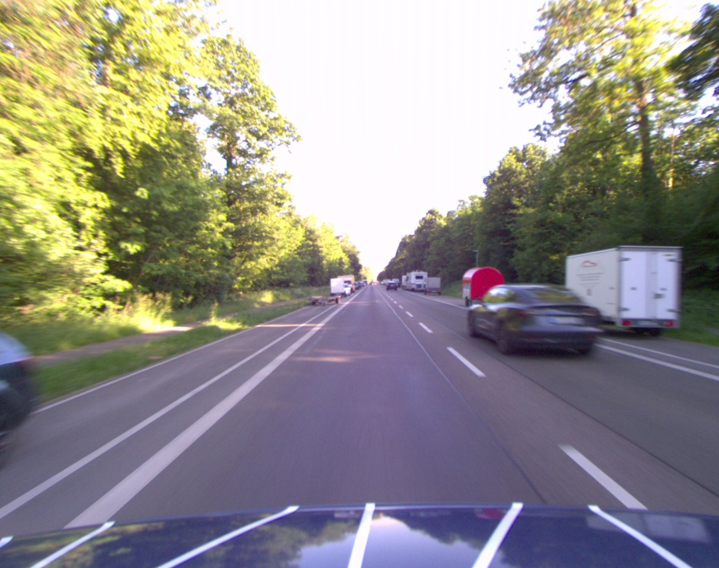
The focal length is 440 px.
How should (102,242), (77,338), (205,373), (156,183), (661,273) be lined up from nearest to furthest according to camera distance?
(205,373) < (661,273) < (77,338) < (102,242) < (156,183)

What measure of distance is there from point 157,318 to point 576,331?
17191mm

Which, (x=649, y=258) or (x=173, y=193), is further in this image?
(x=173, y=193)

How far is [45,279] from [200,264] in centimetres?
1542

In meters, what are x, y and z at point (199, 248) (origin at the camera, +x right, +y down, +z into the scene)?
(-10.09, -2.22, 27.70)

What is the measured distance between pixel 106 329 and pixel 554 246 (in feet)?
110

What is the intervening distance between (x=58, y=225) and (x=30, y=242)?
17.5 feet

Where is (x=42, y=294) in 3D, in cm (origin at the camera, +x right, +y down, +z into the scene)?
(-1007, 35, 1411)

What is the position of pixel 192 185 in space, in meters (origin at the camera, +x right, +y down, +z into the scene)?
(-8.91, -5.23, 23.52)

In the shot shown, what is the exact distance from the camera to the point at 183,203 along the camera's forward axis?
24435 mm

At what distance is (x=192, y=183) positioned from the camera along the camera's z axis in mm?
19941

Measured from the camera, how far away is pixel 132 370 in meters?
9.50

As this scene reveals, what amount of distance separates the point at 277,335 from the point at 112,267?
1127 centimetres

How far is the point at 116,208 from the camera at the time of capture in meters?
19.4

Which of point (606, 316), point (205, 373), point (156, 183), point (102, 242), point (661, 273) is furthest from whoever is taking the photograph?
point (156, 183)

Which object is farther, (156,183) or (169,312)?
(156,183)

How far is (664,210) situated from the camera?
729 inches

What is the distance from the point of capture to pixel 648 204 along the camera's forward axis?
18267mm

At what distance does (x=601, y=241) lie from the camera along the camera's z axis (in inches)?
839

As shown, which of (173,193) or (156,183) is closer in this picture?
(173,193)

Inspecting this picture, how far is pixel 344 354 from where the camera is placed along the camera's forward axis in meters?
10.0

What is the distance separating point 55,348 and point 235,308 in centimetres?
1609

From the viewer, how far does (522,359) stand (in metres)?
7.66
